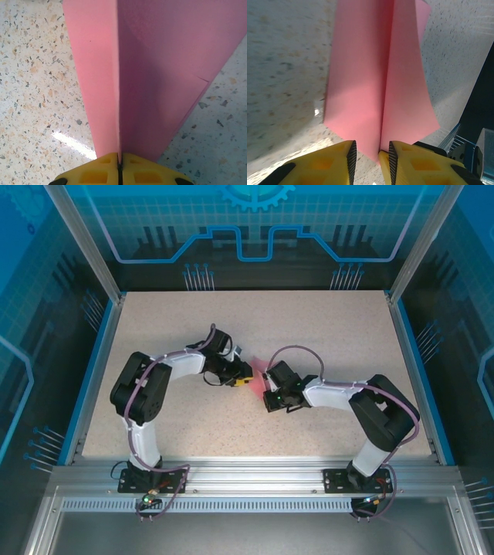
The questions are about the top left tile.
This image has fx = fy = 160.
The along-axis distance from the fingertips to the paper plane at <150, 74> works out to 17 millimetres.
Taken left-right from the claw, the paper plane at <150, 74> is located 16 millimetres to the right.
In the camera picture, the vertical way to aim at the paper plane at <150, 74> is up.
